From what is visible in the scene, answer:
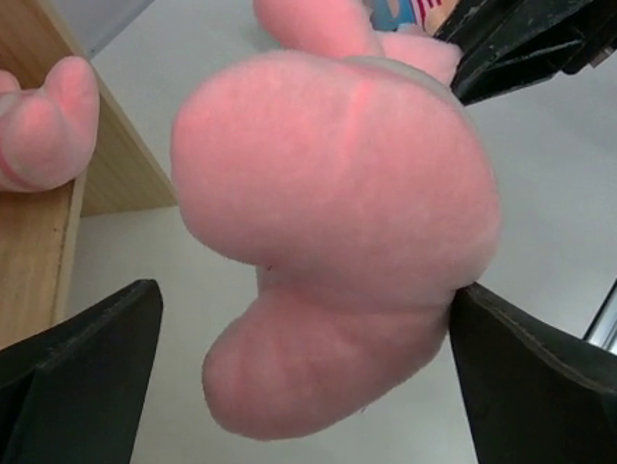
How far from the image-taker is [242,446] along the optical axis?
1.667 feet

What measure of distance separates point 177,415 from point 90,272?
0.195 meters

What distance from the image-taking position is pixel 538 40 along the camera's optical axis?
0.213 meters

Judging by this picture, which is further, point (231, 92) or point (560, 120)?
point (560, 120)

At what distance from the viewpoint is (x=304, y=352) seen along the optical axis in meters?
0.129

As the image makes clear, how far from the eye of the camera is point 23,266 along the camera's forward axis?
372 millimetres

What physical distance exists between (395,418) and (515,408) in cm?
42.3

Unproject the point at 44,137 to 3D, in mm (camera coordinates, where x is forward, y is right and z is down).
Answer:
(327, -160, -57)

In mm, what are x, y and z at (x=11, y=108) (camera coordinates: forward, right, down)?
(343, -189, -78)

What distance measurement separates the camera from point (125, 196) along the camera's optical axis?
0.608 m

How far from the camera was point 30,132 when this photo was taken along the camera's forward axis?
32.0 cm

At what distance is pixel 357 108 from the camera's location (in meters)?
0.108

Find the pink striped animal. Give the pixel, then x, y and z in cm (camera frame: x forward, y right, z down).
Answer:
(333, 236), at (11.2, 0.5, 0.1)

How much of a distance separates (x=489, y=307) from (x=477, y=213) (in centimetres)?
2.0

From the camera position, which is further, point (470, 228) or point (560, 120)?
point (560, 120)

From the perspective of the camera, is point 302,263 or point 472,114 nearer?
point 302,263

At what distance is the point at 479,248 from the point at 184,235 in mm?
522

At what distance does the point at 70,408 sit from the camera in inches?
3.74
